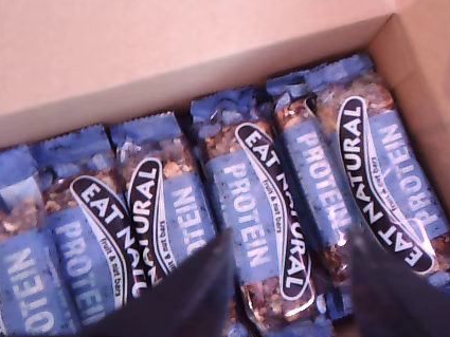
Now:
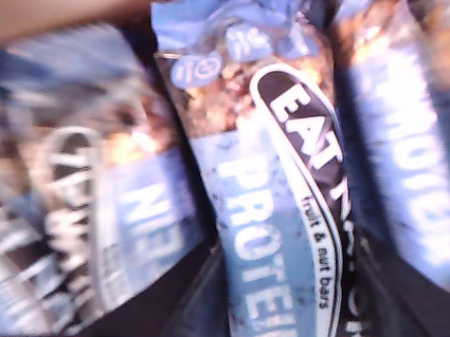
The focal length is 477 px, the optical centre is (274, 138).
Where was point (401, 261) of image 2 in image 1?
on the gripper
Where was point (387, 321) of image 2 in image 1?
on the gripper
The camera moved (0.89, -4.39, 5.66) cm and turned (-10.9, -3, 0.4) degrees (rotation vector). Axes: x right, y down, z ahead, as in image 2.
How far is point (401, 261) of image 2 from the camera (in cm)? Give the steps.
In image 1: it moves with the camera, so can't triangulate
Depth by eye ≈ 10.7 cm
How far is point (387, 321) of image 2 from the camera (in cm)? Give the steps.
In image 1: it moves with the camera, so can't triangulate
Depth by eye ≈ 9.5 cm
